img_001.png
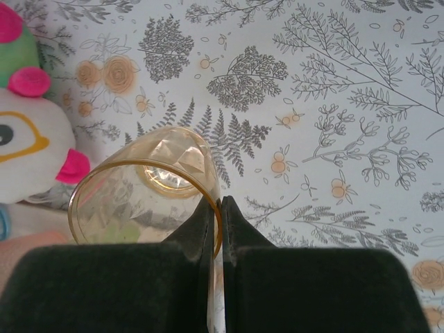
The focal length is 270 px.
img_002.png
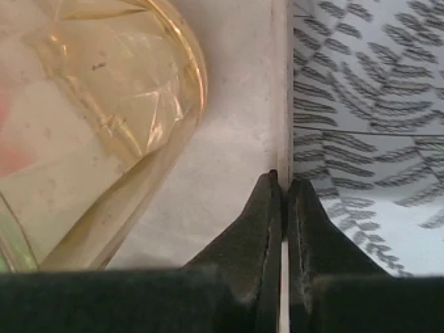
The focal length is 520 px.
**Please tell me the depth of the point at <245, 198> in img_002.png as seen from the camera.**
16.0 cm from the camera.

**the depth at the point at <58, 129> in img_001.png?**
About 27.0 cm from the camera.

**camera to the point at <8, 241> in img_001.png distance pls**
It's roughly 28.7 cm from the lens.

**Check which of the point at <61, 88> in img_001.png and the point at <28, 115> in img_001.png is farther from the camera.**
I think the point at <61, 88> in img_001.png.

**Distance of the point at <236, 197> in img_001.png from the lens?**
The depth is 27.3 cm.

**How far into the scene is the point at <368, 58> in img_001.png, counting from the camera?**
That's 22.6 cm.

